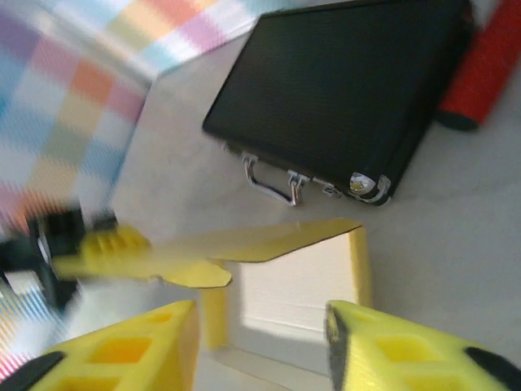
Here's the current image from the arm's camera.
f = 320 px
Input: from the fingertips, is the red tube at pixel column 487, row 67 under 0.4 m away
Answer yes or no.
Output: Yes.
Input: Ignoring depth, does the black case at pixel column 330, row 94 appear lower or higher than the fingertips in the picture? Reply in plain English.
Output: The black case at pixel column 330, row 94 is higher in the picture.
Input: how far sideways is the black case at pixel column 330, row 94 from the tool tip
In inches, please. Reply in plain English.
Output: Relative to the jaws, the side-to-side position of the black case at pixel column 330, row 94 is 2.9 in right.
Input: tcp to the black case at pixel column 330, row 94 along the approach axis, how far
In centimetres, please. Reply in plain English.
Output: Looking down the gripper's axis, the fingertips are behind the black case at pixel column 330, row 94 by 27.7 cm.
